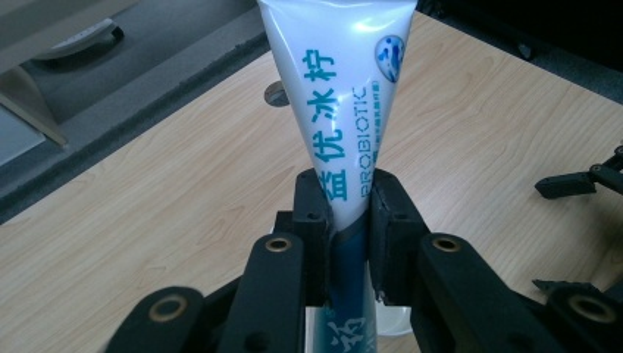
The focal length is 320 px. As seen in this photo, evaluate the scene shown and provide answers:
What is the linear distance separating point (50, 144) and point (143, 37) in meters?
0.683

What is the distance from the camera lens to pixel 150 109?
1311 mm

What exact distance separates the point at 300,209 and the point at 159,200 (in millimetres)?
332

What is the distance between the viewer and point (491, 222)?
0.304m

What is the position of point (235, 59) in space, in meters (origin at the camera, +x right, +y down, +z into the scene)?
(-0.337, -0.519, 1.410)

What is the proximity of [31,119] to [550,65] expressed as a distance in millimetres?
1870

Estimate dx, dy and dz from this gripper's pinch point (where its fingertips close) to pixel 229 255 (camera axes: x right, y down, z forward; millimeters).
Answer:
(-92, 71, 207)

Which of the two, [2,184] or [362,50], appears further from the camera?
[2,184]

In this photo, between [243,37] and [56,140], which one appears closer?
[56,140]

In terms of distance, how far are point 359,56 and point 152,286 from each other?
32.3 cm

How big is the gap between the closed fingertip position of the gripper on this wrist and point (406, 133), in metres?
0.280

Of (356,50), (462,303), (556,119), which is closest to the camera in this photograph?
(462,303)

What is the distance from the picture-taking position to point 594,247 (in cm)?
28.0

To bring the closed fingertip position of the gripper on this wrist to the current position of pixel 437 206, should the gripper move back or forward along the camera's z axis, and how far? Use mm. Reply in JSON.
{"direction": "forward", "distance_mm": 206}

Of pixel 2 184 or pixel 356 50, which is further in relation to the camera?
pixel 2 184

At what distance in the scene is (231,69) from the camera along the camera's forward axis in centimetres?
138.3

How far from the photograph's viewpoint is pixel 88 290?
1.052 ft

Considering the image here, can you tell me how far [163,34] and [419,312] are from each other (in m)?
1.803

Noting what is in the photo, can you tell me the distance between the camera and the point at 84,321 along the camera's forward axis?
1.001ft

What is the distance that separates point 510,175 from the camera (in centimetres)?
32.5

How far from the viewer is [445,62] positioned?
0.416m

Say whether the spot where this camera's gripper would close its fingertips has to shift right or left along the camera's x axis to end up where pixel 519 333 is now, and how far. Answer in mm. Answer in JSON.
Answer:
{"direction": "right", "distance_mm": 22}

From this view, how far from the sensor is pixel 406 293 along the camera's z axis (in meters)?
0.082

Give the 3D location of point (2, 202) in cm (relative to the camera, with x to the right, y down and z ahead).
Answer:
(-110.3, 9.1, 112.9)

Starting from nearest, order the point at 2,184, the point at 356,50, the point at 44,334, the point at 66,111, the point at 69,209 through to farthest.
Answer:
1. the point at 356,50
2. the point at 44,334
3. the point at 69,209
4. the point at 2,184
5. the point at 66,111

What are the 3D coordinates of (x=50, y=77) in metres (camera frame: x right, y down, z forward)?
(-1.234, -0.470, 1.494)

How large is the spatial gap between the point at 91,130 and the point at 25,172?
265mm
